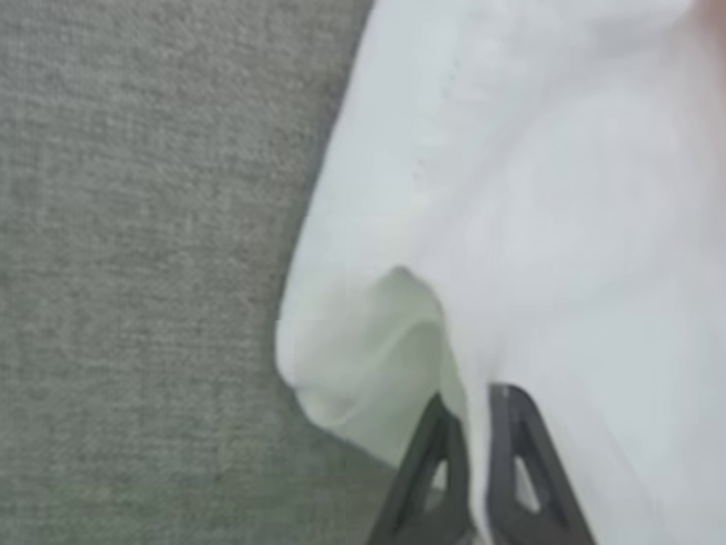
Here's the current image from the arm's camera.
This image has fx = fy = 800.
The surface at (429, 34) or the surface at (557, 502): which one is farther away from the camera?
The more distant is the surface at (429, 34).
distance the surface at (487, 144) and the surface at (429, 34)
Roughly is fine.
0.02 metres
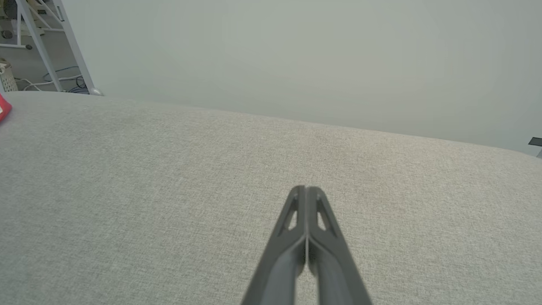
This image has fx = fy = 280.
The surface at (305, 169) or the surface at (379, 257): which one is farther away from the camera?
The more distant is the surface at (305, 169).
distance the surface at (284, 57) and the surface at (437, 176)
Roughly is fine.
0.42 metres
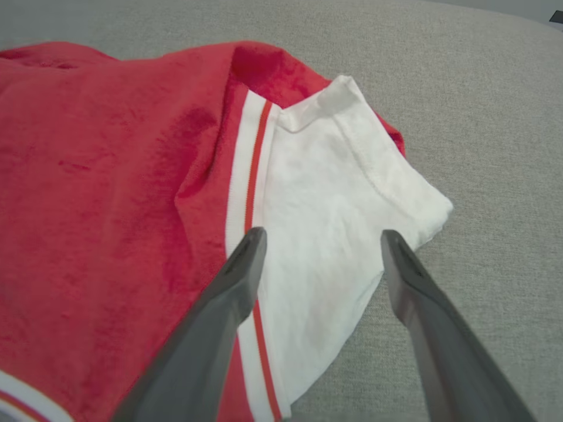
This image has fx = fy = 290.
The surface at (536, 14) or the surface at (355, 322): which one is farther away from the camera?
The more distant is the surface at (536, 14).
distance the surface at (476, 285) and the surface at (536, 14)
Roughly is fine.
0.61 metres
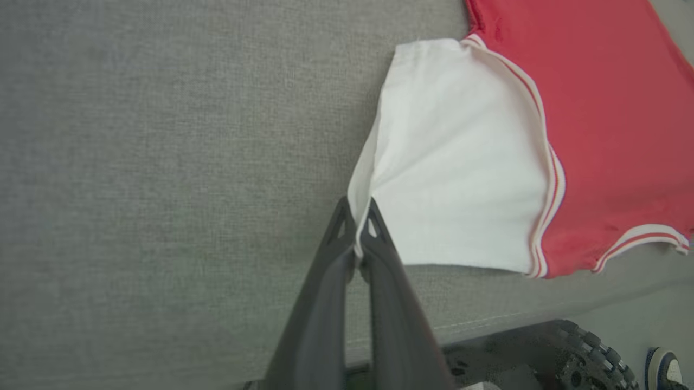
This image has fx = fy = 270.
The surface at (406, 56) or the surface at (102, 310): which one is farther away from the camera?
The more distant is the surface at (406, 56).
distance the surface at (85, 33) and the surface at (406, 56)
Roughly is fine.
0.17 metres
